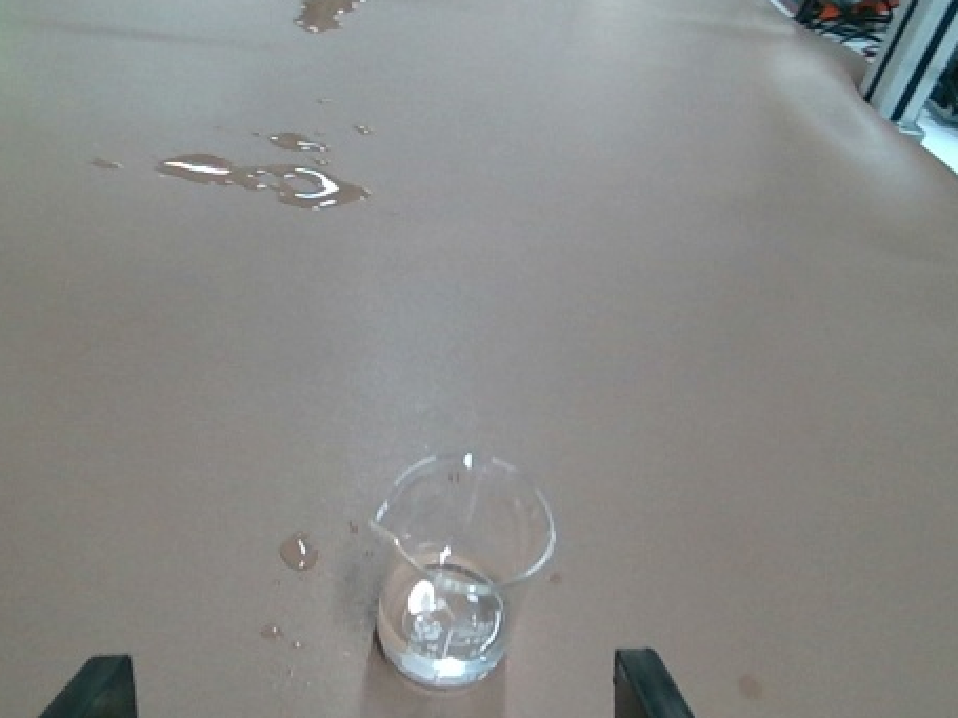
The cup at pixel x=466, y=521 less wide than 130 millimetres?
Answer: Yep.
